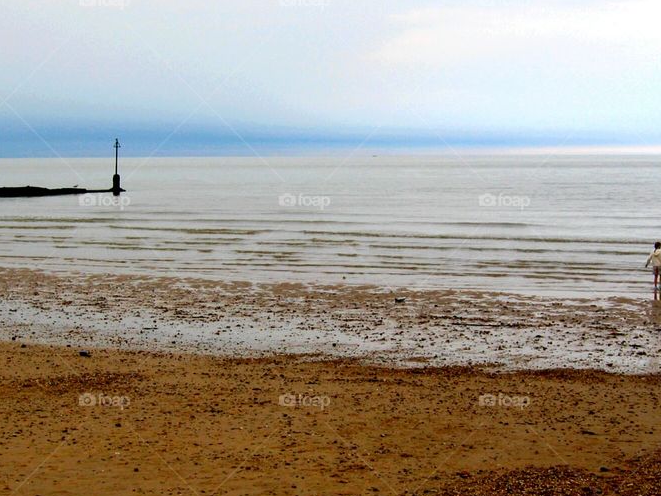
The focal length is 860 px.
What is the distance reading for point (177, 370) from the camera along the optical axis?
1380 centimetres

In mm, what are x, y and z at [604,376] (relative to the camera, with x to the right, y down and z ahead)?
(4353, 2049, 13968)

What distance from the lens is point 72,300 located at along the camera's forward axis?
21.5m

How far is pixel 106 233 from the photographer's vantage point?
41.5m

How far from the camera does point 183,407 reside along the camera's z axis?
37.7 feet

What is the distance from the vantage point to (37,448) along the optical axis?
31.2 feet

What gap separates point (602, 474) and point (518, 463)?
33.8 inches

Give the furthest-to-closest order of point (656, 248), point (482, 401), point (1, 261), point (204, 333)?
point (1, 261) > point (656, 248) > point (204, 333) > point (482, 401)

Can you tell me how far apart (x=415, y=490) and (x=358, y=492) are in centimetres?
57

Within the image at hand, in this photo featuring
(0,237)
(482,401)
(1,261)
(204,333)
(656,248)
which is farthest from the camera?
(0,237)

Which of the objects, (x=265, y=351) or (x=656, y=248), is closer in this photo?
(x=265, y=351)

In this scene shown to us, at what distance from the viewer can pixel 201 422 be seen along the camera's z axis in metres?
10.8

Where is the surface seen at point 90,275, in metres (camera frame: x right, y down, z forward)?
(-7.46, 0.85, 26.48)

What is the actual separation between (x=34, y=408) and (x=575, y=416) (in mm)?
7106

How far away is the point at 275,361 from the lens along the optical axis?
14.8 meters

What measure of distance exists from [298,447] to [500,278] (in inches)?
679

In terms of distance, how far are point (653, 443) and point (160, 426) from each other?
5.88 metres

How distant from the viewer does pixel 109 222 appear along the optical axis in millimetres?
48219

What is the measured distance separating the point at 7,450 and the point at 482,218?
41712 mm

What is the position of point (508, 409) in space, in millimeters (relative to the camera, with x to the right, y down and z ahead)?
(2382, 2168, 11694)

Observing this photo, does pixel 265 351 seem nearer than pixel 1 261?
Yes

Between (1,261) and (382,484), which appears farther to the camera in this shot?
(1,261)

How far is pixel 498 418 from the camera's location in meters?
11.3
